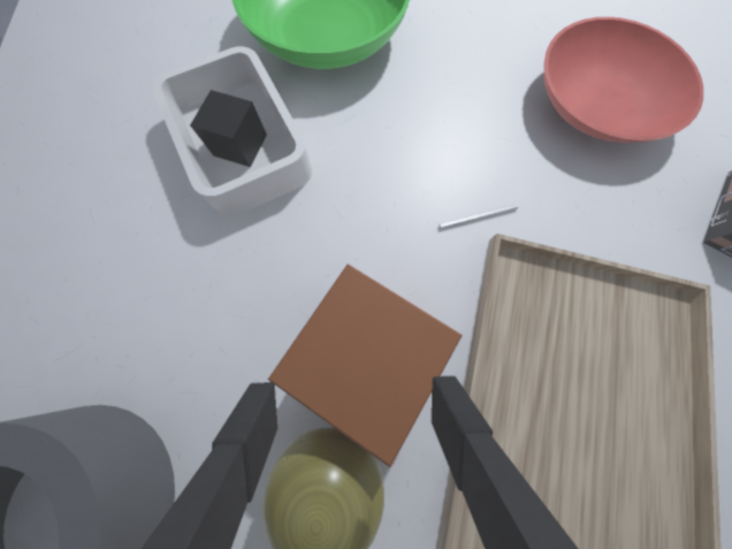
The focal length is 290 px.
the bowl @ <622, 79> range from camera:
23.6 centimetres
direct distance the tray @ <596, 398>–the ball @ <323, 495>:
16.7 centimetres
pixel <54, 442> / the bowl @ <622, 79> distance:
43.1 centimetres
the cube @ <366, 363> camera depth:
12.4 centimetres
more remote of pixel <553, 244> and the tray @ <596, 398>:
Pixel <553, 244>
